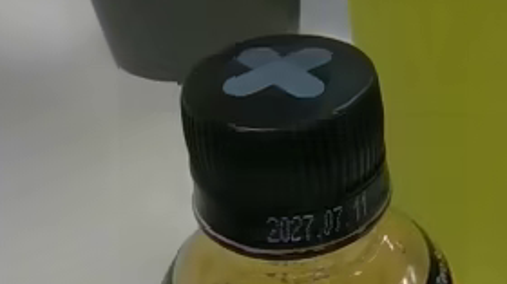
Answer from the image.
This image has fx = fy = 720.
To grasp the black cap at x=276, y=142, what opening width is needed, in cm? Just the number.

3

